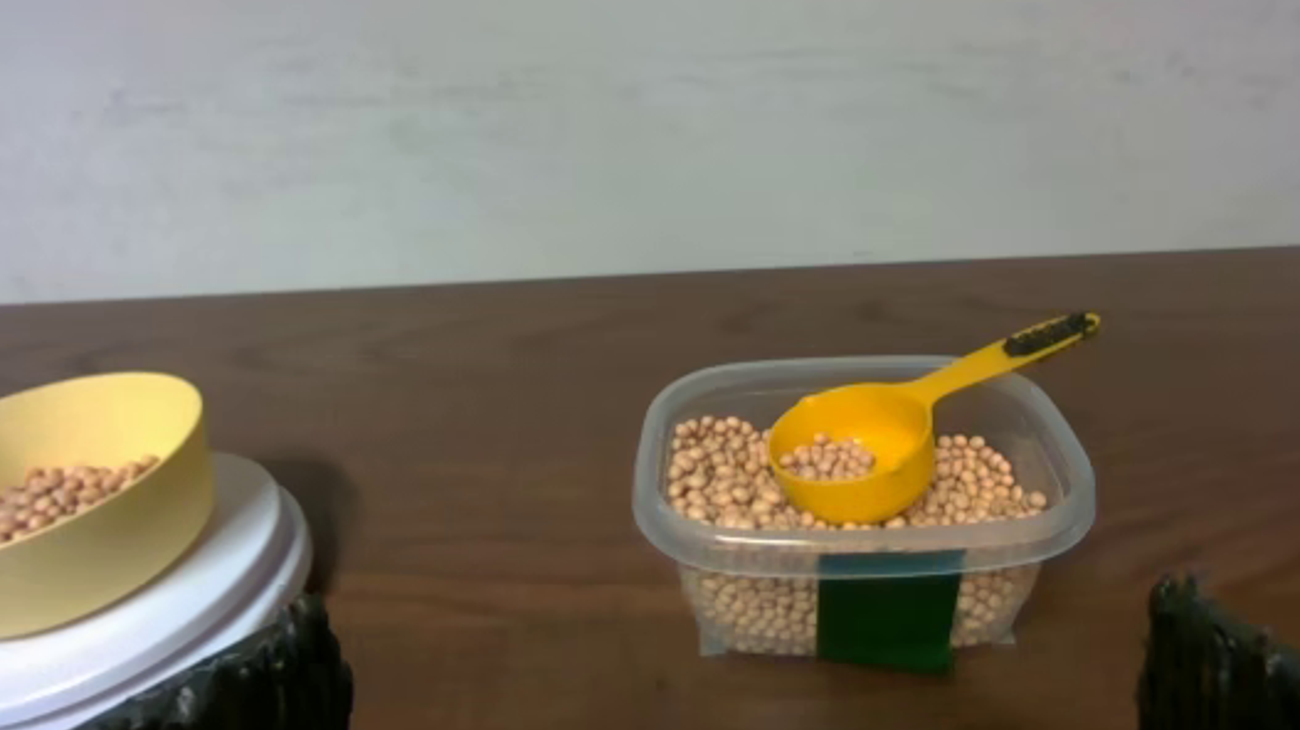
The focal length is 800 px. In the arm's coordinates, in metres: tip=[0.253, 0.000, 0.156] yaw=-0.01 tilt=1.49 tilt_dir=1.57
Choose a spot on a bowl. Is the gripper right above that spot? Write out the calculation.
Bowl: at (82, 558)
Where the gripper would land: below the image
Gap right in the image: about -0.217 m
Gap up in the image: about 0.131 m
Image right, in the arm's axes = (cos(yaw), sin(yaw)) = (cos(-0.01), sin(-0.01)) = (1.000, -0.010)
Image up, in the arm's axes = (-sin(yaw), cos(yaw)) = (0.010, 1.000)
Move = gap right * image right + gap up * image up = -0.217 * (1.000, -0.010) + 0.131 * (0.010, 1.000) = (-0.216, 0.133) m
New position = tip + move = (0.253, 0.000) + (-0.216, 0.133) = (0.037, 0.133) m
Length of the move = sqrt((-0.216)^2 + 0.133^2) = 0.254 m
Lined up (within 0.02 m)? 0.254 >= 0.02, so no
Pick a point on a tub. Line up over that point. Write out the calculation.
Tub: at (864, 598)
Where the gripper would land: below the image
Gap right in the image: about 0.037 m
Gap up in the image: about 0.136 m
Image right, in the arm's axes = (cos(yaw), sin(yaw)) = (cos(-0.01), sin(-0.01)) = (1.000, -0.010)
Image up, in the arm's axes = (-sin(yaw), cos(yaw)) = (0.010, 1.000)
Move = gap right * image right + gap up * image up = 0.037 * (1.000, -0.010) + 0.136 * (0.010, 1.000) = (0.038, 0.136) m
New position = tip + move = (0.253, 0.000) + (0.038, 0.136) = (0.291, 0.136) m
Length of the move = sqrt(0.038^2 + 0.136^2) = 0.141 m
Lined up before moving (within 0.02 m)? 0.141 >= 0.02, so no
